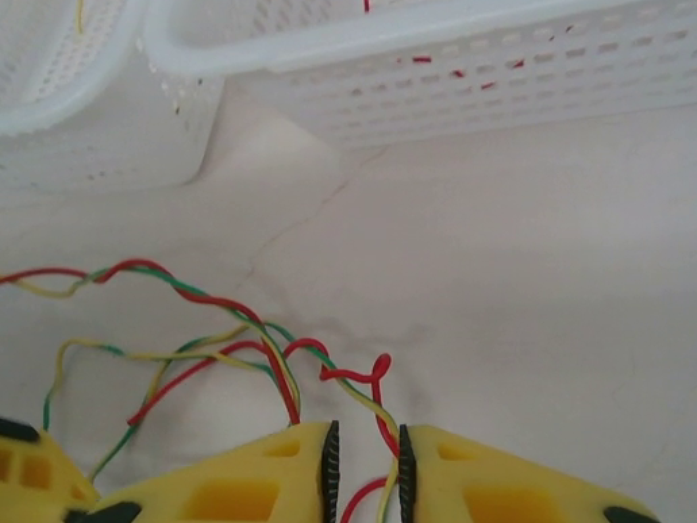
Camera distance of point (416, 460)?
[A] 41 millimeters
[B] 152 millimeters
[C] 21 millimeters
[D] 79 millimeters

D

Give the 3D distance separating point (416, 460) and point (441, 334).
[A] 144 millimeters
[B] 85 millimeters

A

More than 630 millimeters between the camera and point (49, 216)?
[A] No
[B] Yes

A

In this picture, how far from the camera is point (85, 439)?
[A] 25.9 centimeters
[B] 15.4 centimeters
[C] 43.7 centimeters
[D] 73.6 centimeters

A

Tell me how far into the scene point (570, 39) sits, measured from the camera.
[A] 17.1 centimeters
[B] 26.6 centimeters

A

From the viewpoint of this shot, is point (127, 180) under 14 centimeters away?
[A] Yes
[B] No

B

